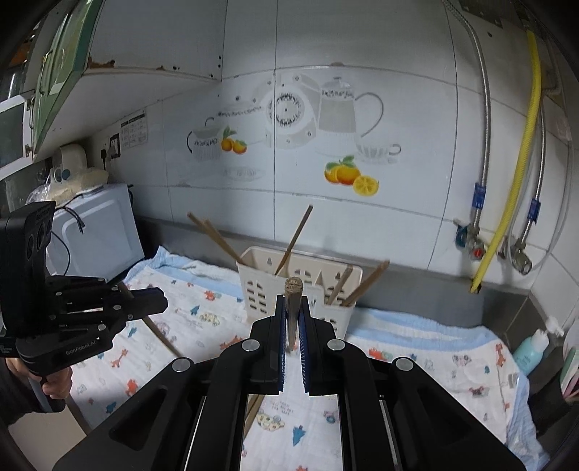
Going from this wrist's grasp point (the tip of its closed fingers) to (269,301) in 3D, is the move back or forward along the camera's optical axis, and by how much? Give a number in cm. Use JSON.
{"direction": "forward", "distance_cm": 22.8}

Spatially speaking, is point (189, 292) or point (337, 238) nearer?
point (337, 238)

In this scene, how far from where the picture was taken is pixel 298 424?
0.788ft

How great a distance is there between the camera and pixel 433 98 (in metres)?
0.25

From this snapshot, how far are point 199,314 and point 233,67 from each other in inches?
20.67

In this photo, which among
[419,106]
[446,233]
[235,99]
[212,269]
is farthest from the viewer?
[212,269]

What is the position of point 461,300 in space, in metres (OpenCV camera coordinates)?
(0.363, 0.114, 0.357)

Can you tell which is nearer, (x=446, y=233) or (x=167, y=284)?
(x=446, y=233)

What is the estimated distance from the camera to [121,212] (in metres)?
0.49

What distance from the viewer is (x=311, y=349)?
74mm

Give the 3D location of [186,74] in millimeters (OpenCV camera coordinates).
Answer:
(-183, -307, 277)

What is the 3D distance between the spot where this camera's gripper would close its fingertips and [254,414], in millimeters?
246

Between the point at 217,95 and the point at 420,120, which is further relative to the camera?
the point at 217,95

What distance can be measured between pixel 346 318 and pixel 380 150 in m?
0.28

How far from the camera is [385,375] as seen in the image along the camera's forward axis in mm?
61

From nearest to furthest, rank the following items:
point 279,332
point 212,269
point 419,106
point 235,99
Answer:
point 279,332
point 419,106
point 235,99
point 212,269

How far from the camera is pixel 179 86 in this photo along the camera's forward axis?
34.0 centimetres

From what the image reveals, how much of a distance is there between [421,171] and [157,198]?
2.225ft

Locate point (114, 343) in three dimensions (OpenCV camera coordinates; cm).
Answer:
(-36.1, 20.0, 32.4)

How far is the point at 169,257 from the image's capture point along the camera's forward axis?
0.59 m

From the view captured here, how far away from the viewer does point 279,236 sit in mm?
484

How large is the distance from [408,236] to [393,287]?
0.351 ft

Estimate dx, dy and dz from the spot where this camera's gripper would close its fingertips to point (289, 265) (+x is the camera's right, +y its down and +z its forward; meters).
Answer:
(-0.001, -0.004, 0.257)

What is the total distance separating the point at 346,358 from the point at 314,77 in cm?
41.6

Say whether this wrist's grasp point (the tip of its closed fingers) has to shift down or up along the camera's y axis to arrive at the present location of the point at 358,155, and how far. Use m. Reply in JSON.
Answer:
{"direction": "up", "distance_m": 0.194}

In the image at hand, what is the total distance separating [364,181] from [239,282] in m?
0.35

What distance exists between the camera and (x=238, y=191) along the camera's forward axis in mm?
470
